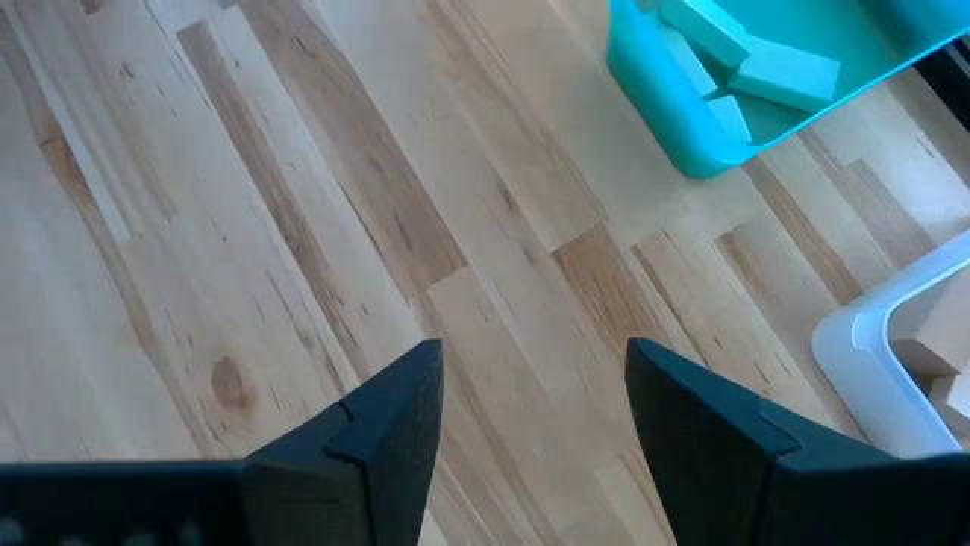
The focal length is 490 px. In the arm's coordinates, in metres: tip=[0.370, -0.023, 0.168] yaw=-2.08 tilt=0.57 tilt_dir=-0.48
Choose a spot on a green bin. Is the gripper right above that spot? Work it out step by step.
Green bin: pixel (729, 75)
Spot straight below the gripper: (520, 374)
Error right in the image ~ 0.132 m
Error up in the image ~ 0.182 m
Image right, in the arm's axes = (cos(yaw), sin(yaw)) = (cos(-2.08), sin(-2.08)) = (-0.487, -0.873)
Image up, in the arm's axes = (-sin(yaw), cos(yaw)) = (0.873, -0.487)
Move = error right * image right + error up * image up = 0.132 * (-0.487, -0.873) + 0.182 * (0.873, -0.487) = (0.095, -0.204) m
Target = tip + move = (0.370, -0.023) + (0.095, -0.204) = (0.465, -0.227) m
Length of the move = sqrt(0.095**2 + (-0.204)**2) = 0.225 m
Lined up (within 0.02 m)? 0.225 >= 0.02, so no
